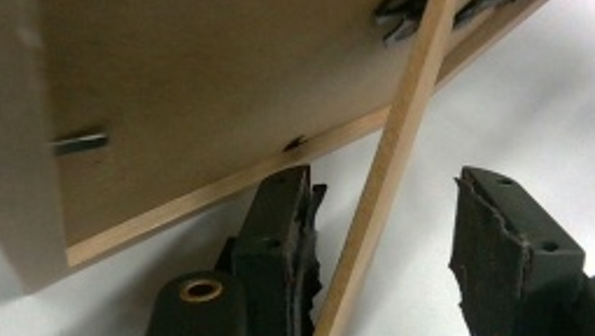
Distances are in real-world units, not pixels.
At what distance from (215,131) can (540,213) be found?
0.204ft

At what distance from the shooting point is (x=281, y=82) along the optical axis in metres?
0.100

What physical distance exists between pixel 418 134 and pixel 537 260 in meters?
0.103

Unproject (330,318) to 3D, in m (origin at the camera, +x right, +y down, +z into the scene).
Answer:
(0.006, 0.028, 0.092)

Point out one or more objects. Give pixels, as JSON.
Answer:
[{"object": "prop strip", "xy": [369, 220]}]

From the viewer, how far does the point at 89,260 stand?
0.118 m

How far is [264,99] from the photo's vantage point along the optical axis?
102mm

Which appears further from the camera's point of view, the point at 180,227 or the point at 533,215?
the point at 180,227

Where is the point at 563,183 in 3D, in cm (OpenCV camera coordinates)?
(9.5, 0.5, 17.4)

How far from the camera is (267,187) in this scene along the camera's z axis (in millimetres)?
96

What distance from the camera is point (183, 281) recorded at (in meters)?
0.072

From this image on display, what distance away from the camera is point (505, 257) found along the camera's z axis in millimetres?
77

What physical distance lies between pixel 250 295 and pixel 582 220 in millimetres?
139

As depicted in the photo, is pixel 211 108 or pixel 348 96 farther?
pixel 348 96

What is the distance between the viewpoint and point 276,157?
5.80 inches

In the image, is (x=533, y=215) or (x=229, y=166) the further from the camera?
(x=229, y=166)

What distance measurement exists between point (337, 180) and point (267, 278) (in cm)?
7.9

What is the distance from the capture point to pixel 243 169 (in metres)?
0.139
